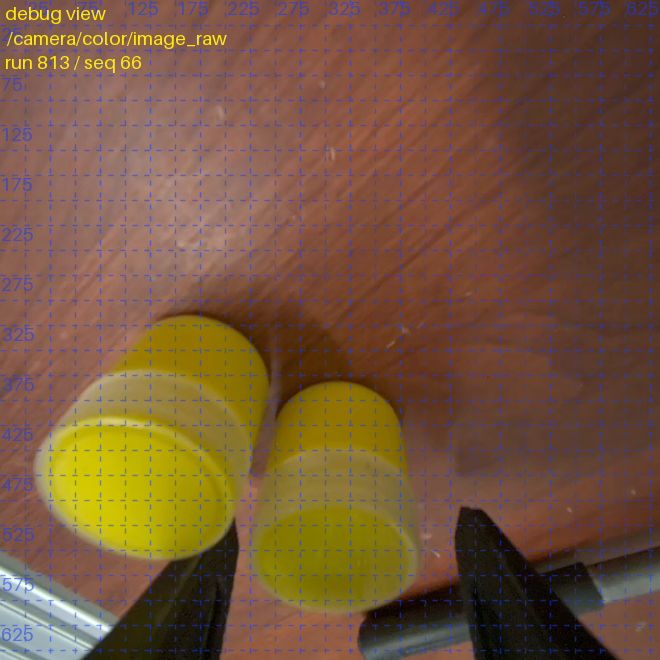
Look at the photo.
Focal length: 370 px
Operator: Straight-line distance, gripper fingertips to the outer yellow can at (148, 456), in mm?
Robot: roughly 56mm
